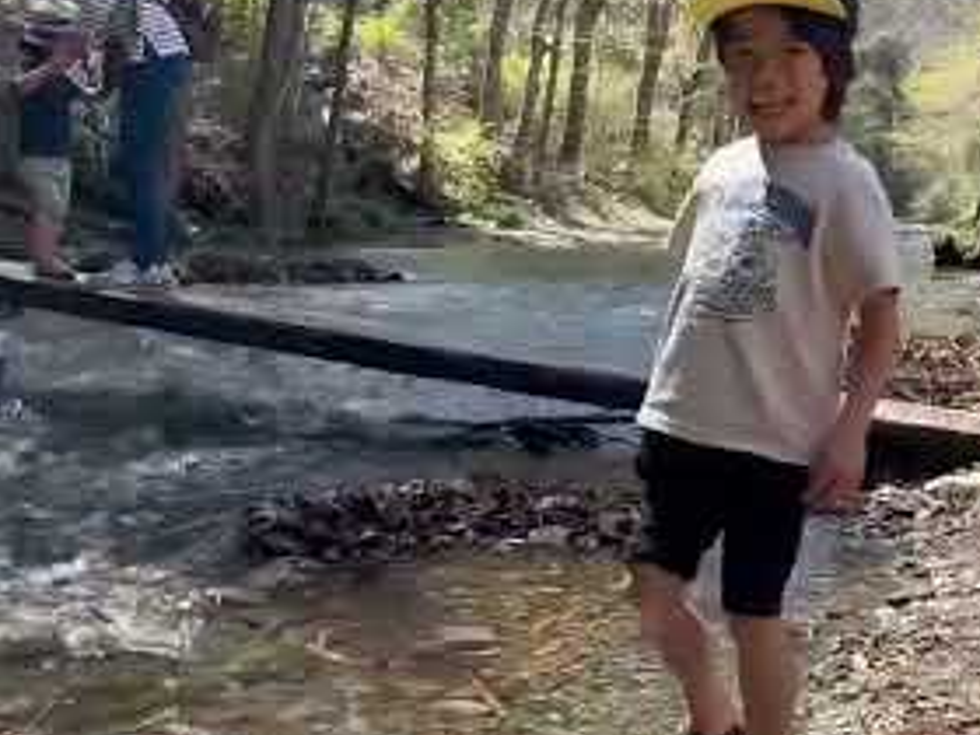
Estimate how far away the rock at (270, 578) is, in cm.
576.2
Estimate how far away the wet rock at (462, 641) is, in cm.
507.8
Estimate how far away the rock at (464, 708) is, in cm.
447.7
